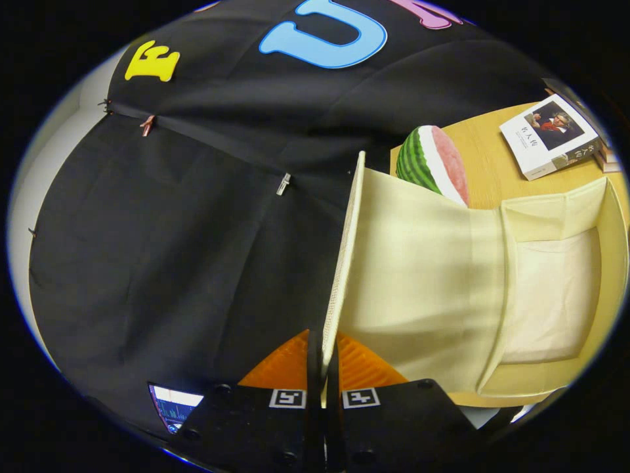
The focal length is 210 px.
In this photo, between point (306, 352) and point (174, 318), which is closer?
point (306, 352)

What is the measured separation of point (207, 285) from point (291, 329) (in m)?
0.39

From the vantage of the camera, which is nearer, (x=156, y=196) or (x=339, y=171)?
(x=156, y=196)

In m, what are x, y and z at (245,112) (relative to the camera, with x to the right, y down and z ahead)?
(-0.265, -0.530, 0.647)

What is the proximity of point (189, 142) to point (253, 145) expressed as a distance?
310 millimetres

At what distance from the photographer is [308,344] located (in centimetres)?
12.2

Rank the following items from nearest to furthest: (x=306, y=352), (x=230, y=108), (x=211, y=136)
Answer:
1. (x=306, y=352)
2. (x=230, y=108)
3. (x=211, y=136)

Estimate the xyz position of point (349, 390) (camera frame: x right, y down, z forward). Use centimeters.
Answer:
(1.3, 7.3, 6.6)

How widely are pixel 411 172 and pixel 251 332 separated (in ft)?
2.69

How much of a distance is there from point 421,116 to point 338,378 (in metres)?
0.79

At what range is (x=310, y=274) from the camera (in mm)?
899

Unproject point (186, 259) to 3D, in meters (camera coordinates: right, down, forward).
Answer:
(-0.483, 0.092, 0.703)

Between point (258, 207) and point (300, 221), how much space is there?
192 millimetres

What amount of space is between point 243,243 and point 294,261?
0.23 meters

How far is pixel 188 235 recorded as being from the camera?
72.2cm

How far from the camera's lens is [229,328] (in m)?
0.71

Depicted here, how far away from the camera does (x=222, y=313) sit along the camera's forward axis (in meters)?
0.72

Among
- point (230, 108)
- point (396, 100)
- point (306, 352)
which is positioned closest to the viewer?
point (306, 352)

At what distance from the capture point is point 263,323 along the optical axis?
773 millimetres

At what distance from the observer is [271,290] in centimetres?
82.3

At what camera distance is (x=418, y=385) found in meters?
0.06

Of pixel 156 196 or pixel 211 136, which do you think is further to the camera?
pixel 211 136

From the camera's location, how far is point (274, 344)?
0.76m
